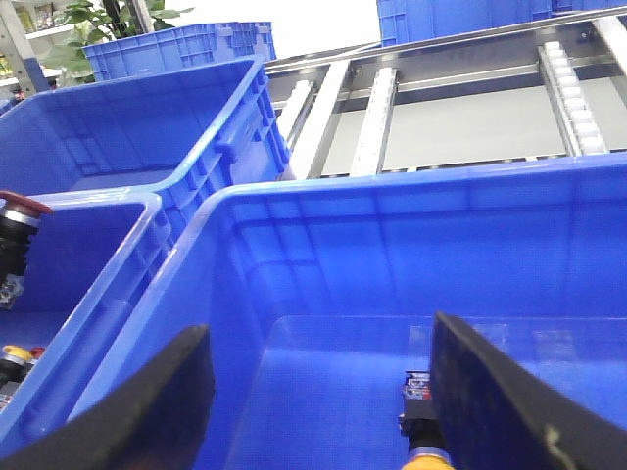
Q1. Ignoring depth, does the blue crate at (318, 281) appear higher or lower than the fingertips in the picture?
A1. higher

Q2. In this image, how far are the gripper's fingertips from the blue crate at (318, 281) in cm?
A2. 34.0

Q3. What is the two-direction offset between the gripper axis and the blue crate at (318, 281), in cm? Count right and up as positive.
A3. 0.3, -14.0

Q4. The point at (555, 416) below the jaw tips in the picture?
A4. yes

